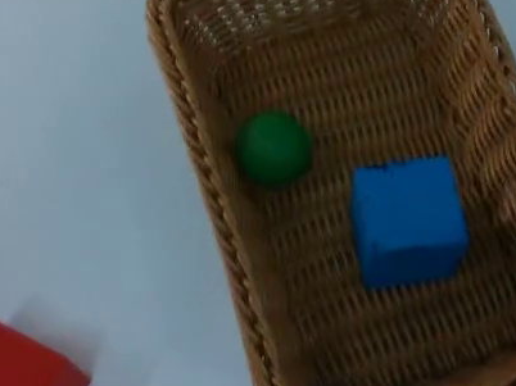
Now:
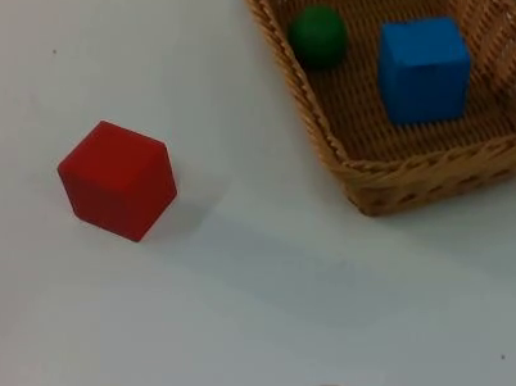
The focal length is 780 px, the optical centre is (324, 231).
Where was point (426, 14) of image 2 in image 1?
[418, 84]
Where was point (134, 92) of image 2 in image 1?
[36, 202]
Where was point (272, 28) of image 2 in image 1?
[207, 170]
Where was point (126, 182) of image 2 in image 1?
out of view
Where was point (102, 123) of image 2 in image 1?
out of view
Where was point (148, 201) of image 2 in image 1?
out of view
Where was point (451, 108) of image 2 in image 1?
[439, 269]
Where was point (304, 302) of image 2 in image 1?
out of view
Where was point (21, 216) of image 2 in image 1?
out of view
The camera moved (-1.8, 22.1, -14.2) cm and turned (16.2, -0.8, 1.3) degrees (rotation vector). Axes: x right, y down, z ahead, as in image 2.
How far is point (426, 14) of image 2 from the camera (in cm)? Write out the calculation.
Same point in image 1: (418, 84)
Lens distortion: small
Corrected for the turn = (418, 84) rotated by (-16.2, 0.8, -1.3) degrees = (427, 304)
Disparity in y = 304 − 14 = 290 px
Pixels from centre = 304 − 231 = 73 px
Depth = (focal length × move down − pixels from centre × move ahead) / disparity = (780 × 22.1 − 73 × (-14.2)) / 290 = (17238 − (-1036.6)) / 290 = 18274.6 / 290 = 63.0 cm
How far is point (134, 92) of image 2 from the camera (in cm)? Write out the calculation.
Same point in image 1: (36, 202)
Lens distortion: small
Corrected for the turn = (36, 202) rotated by (-16.2, 0.8, -1.3) degrees = (42, 433)
Disparity in y = 433 − 92 = 341 px
Pixels from centre = 433 − 231 = 202 px
Depth = (focal length × move down − pixels from centre × move ahead) / disparity = (780 × 22.1 − 202 × (-14.2)) / 341 = (17238 − (-2868.4)) / 341 = 20106.4 / 341 = 59.0 cm
